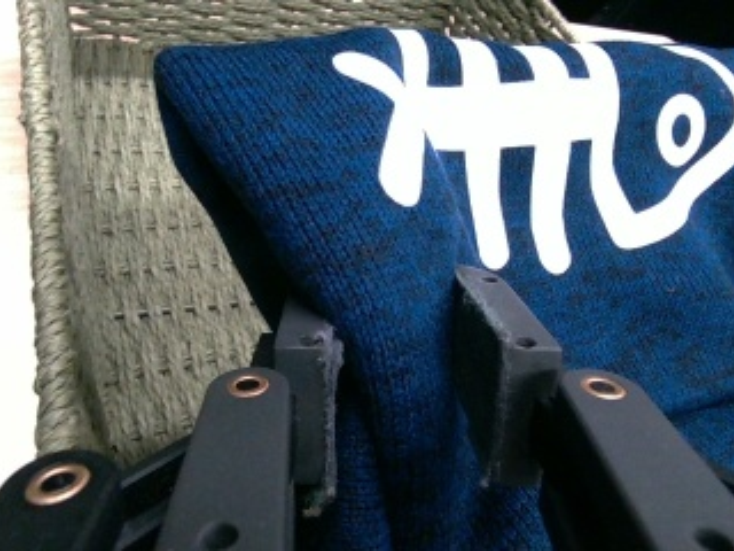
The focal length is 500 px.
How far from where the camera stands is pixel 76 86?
0.918ft

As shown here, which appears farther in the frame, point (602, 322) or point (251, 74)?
point (602, 322)

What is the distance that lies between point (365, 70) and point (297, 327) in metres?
0.051

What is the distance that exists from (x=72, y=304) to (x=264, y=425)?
0.080 meters

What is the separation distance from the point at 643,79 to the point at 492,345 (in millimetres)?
123

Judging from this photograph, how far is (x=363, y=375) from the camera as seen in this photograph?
0.083m

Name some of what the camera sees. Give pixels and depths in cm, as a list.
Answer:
- basket wall (129, 251): 24.1 cm
- blue knit (553, 216): 13.1 cm

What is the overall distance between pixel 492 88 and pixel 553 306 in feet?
0.181

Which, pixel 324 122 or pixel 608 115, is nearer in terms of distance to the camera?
pixel 324 122

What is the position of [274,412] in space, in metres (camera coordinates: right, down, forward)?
(-0.012, 0.017, 0.062)

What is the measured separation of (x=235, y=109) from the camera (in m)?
0.082

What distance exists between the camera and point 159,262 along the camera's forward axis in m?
0.244

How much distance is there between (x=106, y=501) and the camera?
0.053m

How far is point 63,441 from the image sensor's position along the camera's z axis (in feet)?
0.274

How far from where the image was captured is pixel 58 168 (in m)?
0.124

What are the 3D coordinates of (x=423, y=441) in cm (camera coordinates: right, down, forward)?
(0.9, 2.8, 8.4)

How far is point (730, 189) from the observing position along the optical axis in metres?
0.167

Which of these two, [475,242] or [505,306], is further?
[475,242]
